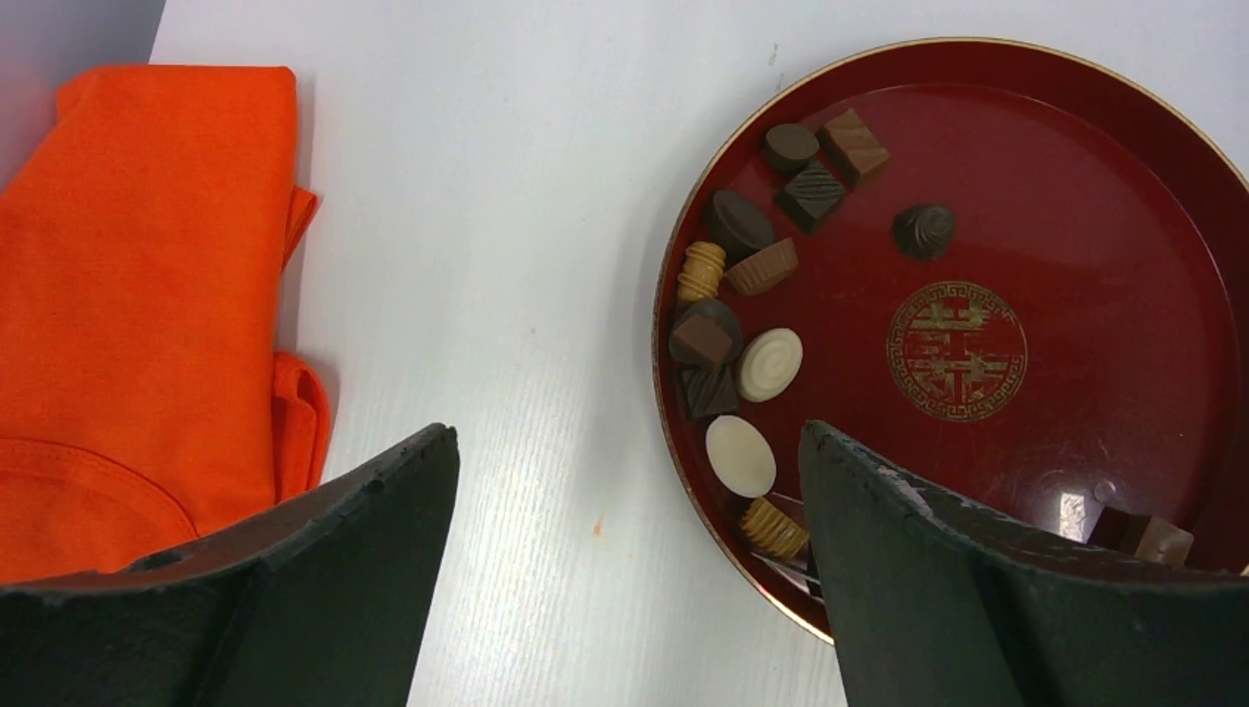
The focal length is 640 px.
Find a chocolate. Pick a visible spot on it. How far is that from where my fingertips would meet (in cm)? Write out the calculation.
Where the fingertips would meet: at (626, 435), depth ≈ 14.9 cm
Chocolate: at (809, 199), depth ≈ 30.9 cm
Forward = object depth - fingertip depth = 30.9 - 14.9 = 16.0 cm
Right of the fingertips ≈ 8.7 cm
Down from the fingertips ≈ -9.4 cm
Straight-line distance = sqrt(forward^2 + right^2 + down^2) = sqrt(16.0^2 + 8.7^2 + (-9.4)^2) = 20.5 cm
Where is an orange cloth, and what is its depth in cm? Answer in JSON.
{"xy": [167, 420], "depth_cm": 29.5}
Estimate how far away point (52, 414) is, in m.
0.293
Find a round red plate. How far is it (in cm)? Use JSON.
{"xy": [1068, 416], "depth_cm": 30.9}
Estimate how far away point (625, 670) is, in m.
0.300
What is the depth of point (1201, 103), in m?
0.329
